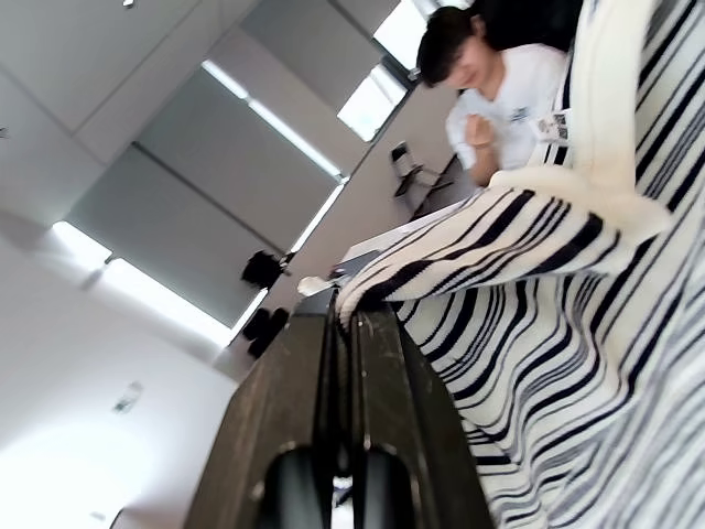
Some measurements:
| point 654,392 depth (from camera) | 15cm. |
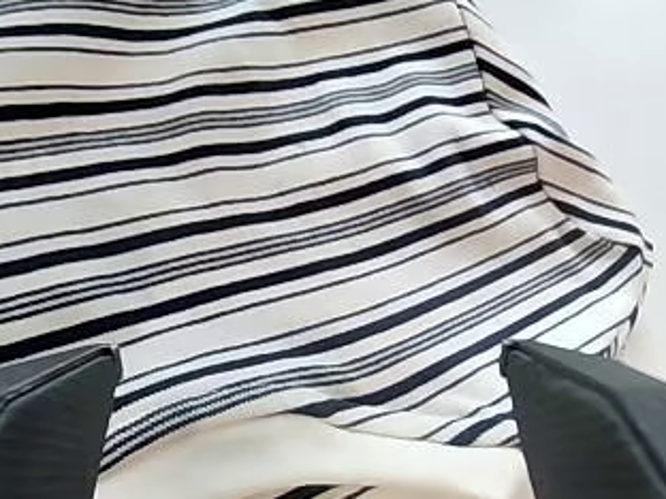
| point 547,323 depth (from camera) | 21cm. |
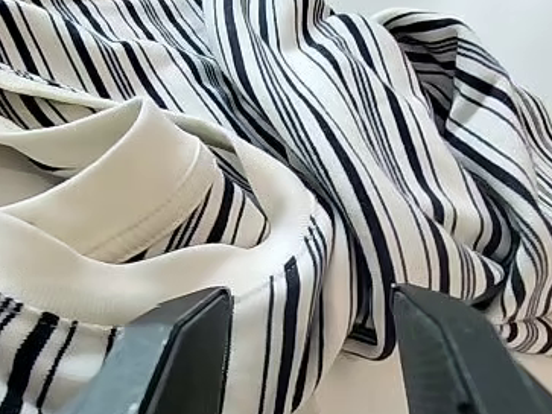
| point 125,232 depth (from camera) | 13cm. |
